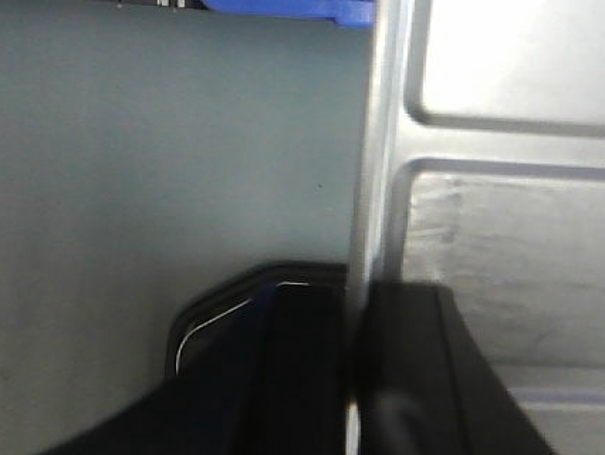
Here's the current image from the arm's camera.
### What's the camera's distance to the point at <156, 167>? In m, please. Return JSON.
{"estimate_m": 0.909}

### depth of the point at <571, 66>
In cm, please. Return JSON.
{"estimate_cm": 11.9}

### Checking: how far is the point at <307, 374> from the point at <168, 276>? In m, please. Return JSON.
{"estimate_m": 0.904}

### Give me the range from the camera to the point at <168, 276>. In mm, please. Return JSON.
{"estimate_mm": 975}

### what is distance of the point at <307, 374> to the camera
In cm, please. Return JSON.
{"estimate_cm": 9.0}

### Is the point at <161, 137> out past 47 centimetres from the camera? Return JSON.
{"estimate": true}

